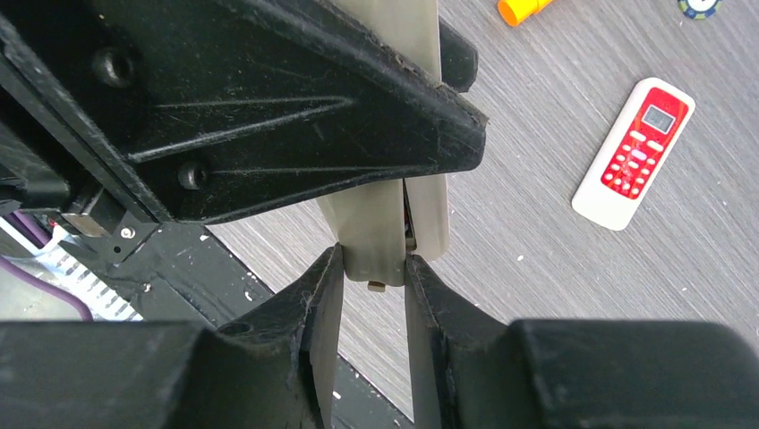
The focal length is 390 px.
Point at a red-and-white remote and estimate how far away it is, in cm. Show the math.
Position in the image: (657, 111)
Edges: (593, 220), (671, 86)
Size in pixels = sqrt((671 - 593)**2 + (220 - 86)**2) = 155 px
Real size ~ 13.4 cm
Distance = focal length * real size / size in pixels = 390 * 13.4 / 155 = 33.7 cm
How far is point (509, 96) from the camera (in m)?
0.345
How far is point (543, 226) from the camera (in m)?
0.365
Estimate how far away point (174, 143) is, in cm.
8.0
